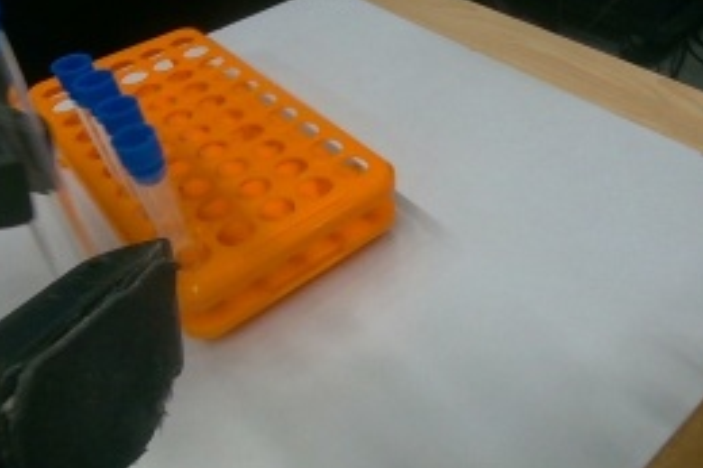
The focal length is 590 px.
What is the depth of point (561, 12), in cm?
151.6
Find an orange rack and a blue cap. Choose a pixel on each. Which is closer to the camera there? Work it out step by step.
Orange rack: pixel (285, 185), depth ≈ 29.4 cm
Blue cap: pixel (136, 144), depth ≈ 21.1 cm
Compare the depths: 21.1 < 29.4
Closer: blue cap
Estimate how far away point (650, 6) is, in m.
1.47
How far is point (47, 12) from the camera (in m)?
0.87
